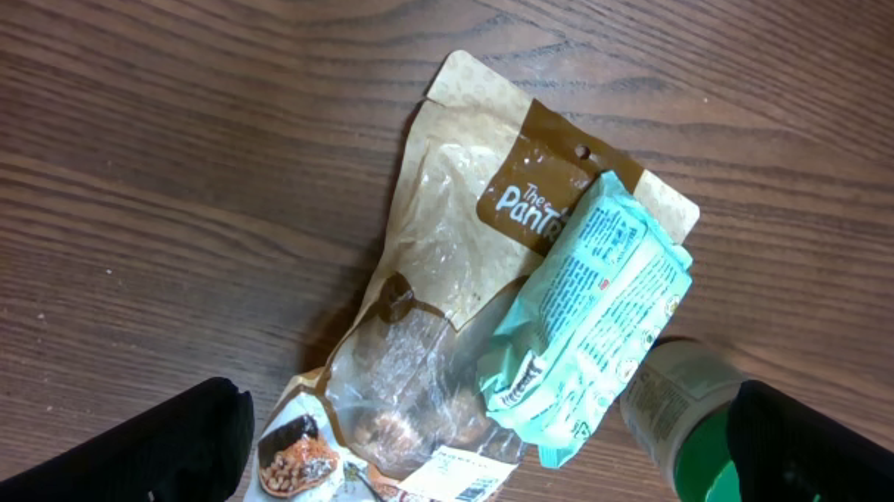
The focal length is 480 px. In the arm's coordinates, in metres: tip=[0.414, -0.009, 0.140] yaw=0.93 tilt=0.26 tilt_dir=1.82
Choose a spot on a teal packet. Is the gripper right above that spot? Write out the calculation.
Teal packet: pixel (583, 323)
Going straight down, the gripper lands at: (425, 248)
Gap right in the picture: about 0.069 m
Gap up in the picture: about -0.034 m
Picture right, in the arm's axes = (cos(yaw), sin(yaw)) = (cos(0.93), sin(0.93)) = (0.598, 0.802)
Picture up, in the arm's axes = (-sin(yaw), cos(yaw)) = (-0.802, 0.598)
Move = gap right * picture right + gap up * picture up = 0.069 * (0.598, 0.802) + (-0.034) * (-0.802, 0.598) = (0.069, 0.035) m
Target = tip + move = (0.414, -0.009) + (0.069, 0.035) = (0.483, 0.026) m
Length of the move = sqrt(0.069^2 + 0.035^2) = 0.077 m
Lined up (within 0.02 m)? 0.077 >= 0.02, so no
